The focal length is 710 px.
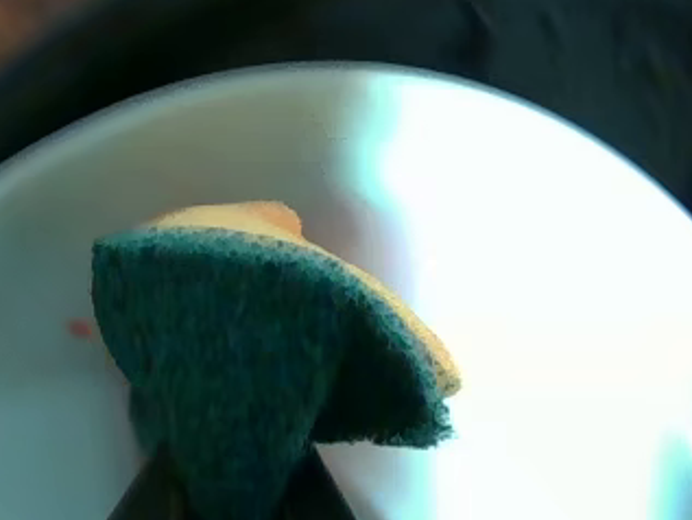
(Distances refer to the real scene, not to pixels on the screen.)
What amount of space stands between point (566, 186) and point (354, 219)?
41mm

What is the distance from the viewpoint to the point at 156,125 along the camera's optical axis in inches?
4.40

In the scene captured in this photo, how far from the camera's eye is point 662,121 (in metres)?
0.17

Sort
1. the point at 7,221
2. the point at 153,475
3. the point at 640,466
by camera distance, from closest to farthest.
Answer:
the point at 153,475 → the point at 7,221 → the point at 640,466

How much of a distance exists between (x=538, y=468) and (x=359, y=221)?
5.8cm

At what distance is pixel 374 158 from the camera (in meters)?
0.13

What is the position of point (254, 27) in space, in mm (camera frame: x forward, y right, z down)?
(125, -17, -42)

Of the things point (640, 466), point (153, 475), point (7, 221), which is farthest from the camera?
point (640, 466)

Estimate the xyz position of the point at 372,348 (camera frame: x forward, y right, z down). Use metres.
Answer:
(0.088, 0.003, 0.011)

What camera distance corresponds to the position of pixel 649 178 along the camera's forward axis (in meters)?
0.16

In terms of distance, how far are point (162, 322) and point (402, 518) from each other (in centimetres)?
6.8

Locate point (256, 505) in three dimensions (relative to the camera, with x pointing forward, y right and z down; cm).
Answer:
(8.0, -1.0, 2.7)

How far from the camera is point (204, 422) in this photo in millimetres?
80

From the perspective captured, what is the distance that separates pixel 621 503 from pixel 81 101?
12.6 cm

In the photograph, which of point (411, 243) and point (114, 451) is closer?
point (114, 451)

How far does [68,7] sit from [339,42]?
0.162 feet

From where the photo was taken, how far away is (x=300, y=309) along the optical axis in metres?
0.08

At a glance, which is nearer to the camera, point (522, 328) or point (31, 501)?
point (31, 501)

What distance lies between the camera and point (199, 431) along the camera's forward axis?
8.0 centimetres

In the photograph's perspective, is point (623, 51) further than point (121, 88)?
Yes

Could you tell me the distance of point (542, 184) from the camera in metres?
0.14

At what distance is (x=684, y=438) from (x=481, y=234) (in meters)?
0.06

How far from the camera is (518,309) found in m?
0.14
